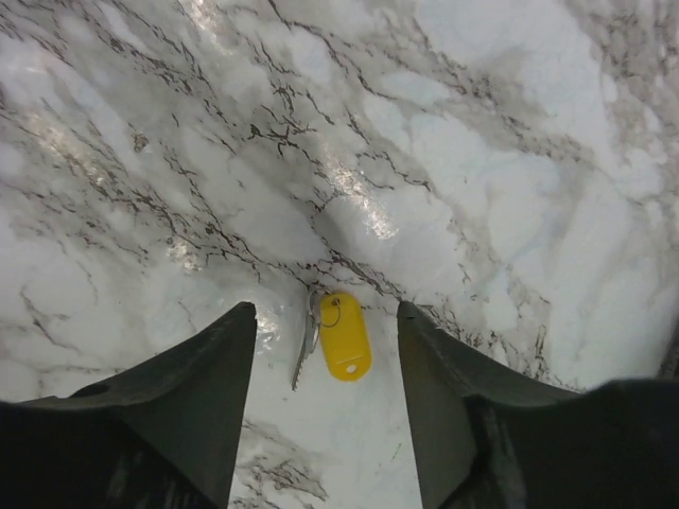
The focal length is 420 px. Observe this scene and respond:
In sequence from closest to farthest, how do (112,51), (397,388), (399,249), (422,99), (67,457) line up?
(67,457)
(112,51)
(422,99)
(399,249)
(397,388)

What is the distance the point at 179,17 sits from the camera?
146 mm

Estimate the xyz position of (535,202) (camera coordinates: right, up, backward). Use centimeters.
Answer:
(9.2, 2.6, -19.9)

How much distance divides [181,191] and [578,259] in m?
0.195

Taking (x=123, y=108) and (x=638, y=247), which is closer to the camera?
(x=123, y=108)

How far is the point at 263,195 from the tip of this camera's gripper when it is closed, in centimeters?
5.7

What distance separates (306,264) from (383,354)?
64 millimetres

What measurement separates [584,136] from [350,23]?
12.0cm

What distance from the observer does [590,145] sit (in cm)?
19.5

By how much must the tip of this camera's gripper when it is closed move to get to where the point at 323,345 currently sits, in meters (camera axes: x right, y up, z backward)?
(-0.003, -0.022, -0.046)

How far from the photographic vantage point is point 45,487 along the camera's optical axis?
51 millimetres

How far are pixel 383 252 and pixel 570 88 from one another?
111mm

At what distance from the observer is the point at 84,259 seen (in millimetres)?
166

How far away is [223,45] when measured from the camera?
0.151 meters

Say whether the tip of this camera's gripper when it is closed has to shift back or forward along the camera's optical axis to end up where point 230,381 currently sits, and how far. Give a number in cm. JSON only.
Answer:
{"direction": "back", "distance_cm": 3.3}

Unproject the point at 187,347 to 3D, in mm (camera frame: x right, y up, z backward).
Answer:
(-38, -22, -101)

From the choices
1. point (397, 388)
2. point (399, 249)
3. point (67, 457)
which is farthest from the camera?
point (397, 388)

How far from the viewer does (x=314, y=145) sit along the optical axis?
17.0cm

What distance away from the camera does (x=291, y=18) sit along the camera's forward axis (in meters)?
0.153

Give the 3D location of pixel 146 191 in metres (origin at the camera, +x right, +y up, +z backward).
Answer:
(-0.077, 0.026, -0.162)

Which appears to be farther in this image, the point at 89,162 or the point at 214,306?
the point at 214,306

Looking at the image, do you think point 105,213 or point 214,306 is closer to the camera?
point 105,213

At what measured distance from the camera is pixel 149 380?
0.081 metres

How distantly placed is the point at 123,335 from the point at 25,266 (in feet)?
0.151

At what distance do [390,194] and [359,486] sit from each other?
0.168 metres

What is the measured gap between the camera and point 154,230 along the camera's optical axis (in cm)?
16.8

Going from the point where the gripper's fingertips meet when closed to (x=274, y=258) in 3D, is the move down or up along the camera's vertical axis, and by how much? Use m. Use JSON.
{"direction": "up", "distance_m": 0.019}
